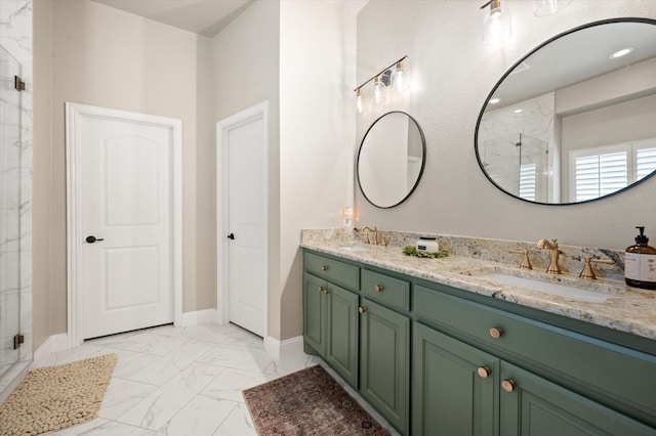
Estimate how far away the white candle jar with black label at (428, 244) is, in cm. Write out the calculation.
Opposite edges: (416, 244), (439, 244)
Real size ≈ 14.6 cm
Size in the image = 439 − 416 = 23 px
Focal length ≈ 290 px
Depth = focal length × real size ÷ size in the image = 290 × 14.6 ÷ 23 = 184.1 cm
